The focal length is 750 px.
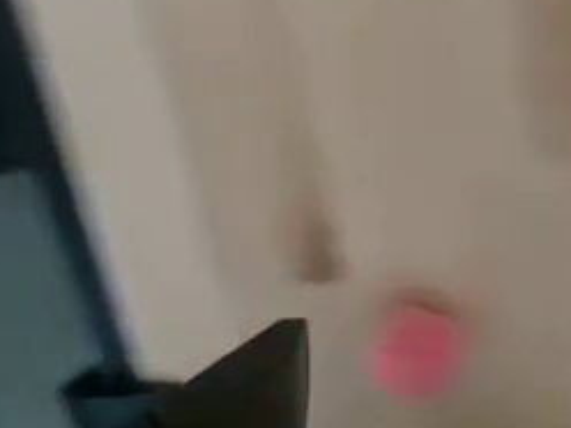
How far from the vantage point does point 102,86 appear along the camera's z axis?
0.844ft

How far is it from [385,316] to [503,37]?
0.323 feet

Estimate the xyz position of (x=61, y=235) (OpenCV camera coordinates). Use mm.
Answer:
(-81, 8, 287)

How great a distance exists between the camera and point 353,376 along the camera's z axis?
0.852ft

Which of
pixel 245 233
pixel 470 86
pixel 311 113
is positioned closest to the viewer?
pixel 470 86

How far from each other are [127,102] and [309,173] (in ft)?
0.217

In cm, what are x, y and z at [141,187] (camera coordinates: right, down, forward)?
(-4.8, -0.9, 26.6)

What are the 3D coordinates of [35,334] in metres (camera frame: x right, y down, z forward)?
(-0.401, 0.197, 1.278)

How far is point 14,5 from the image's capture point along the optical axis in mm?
259

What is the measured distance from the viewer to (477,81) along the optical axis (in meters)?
0.209

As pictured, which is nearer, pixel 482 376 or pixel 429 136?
pixel 429 136

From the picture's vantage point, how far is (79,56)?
256 millimetres

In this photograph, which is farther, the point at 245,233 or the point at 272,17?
the point at 245,233

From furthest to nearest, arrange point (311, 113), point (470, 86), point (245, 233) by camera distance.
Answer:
point (245, 233)
point (311, 113)
point (470, 86)

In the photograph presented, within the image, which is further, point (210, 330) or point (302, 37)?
point (210, 330)

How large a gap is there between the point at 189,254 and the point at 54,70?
0.076m

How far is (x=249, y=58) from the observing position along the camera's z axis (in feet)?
0.767

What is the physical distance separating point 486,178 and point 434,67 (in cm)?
3.6

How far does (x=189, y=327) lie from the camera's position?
279 mm

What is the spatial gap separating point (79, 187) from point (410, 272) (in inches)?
4.80

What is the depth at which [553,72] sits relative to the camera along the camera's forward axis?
20.0 centimetres

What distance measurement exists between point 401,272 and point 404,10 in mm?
82

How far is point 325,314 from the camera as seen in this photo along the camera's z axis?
255mm
